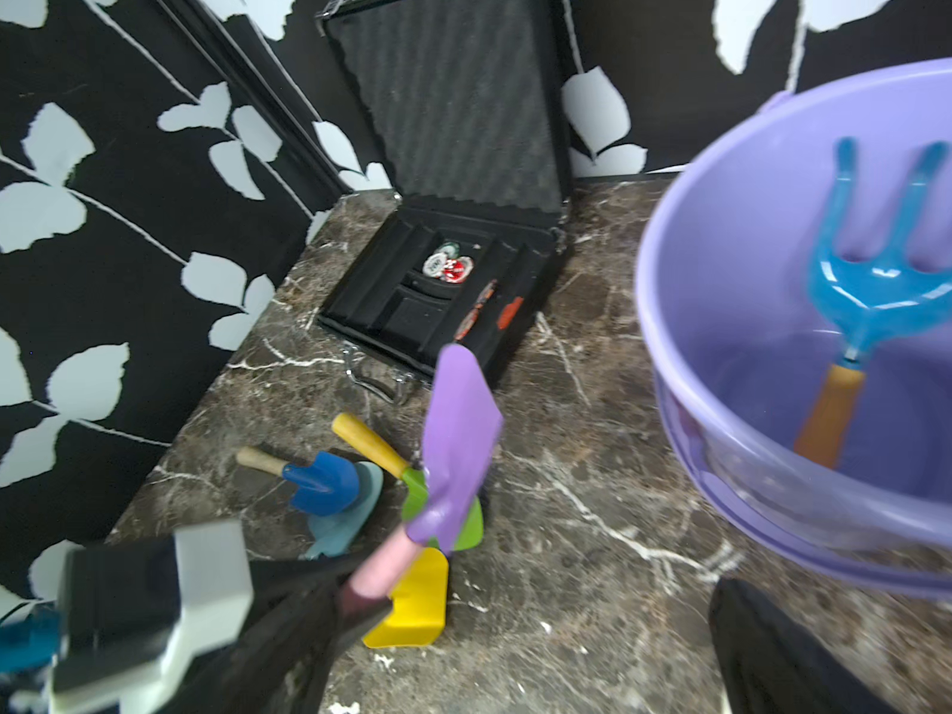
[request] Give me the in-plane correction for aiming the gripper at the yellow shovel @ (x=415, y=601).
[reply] 89 mm left and 226 mm down should do it.
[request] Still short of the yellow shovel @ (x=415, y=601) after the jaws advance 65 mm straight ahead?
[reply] Yes
